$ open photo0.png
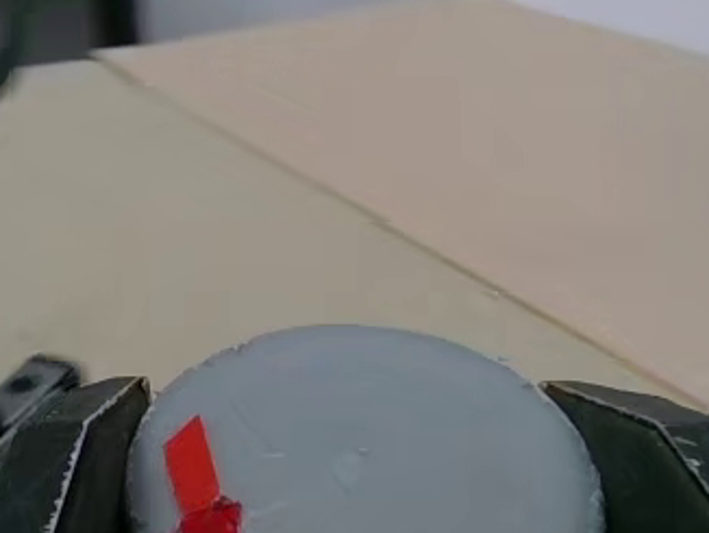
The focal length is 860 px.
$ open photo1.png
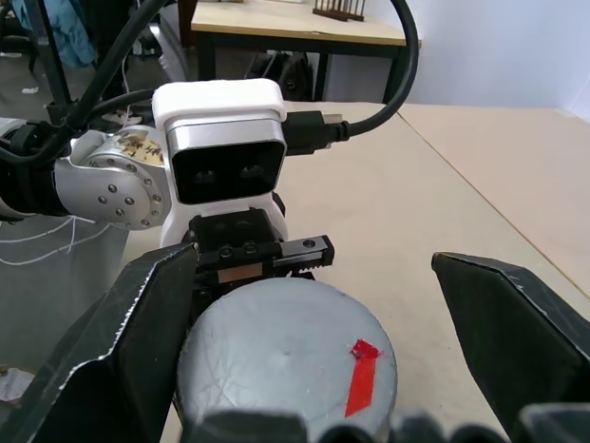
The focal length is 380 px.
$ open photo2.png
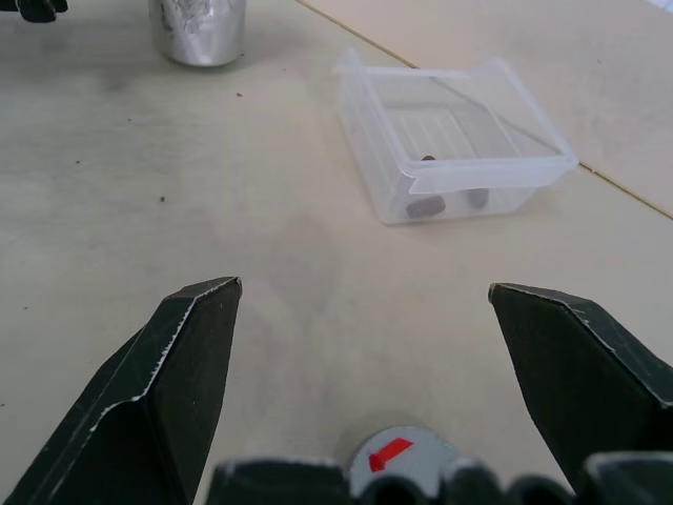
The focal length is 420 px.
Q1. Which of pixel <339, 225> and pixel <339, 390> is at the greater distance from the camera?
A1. pixel <339, 225>

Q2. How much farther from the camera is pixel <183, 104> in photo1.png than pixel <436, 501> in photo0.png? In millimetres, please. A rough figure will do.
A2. 43 millimeters

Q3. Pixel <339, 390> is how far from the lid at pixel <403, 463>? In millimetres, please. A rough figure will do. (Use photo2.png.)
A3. 34 millimeters

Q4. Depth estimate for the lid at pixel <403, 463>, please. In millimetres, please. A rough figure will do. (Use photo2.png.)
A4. 150 millimeters

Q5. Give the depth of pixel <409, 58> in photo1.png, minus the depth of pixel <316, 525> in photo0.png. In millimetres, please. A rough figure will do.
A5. 89 millimeters

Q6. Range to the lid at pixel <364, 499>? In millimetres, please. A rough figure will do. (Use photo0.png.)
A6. 79 millimeters

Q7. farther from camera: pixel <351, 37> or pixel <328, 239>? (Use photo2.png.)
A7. pixel <351, 37>

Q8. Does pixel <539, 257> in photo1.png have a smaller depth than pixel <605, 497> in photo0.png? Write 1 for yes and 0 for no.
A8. 0

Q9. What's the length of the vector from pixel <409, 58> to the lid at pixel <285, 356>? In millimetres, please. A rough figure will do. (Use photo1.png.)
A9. 144 millimeters

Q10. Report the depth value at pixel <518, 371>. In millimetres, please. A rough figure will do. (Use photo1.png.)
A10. 69 millimeters

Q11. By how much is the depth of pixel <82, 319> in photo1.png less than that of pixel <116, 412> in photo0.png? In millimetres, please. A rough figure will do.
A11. 22 millimeters

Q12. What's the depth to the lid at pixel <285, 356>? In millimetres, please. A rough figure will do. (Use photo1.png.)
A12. 74 millimeters

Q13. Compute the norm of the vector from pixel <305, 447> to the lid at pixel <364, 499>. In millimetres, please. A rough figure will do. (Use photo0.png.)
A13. 8 millimeters

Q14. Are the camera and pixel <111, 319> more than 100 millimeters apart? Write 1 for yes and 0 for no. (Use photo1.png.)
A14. 0

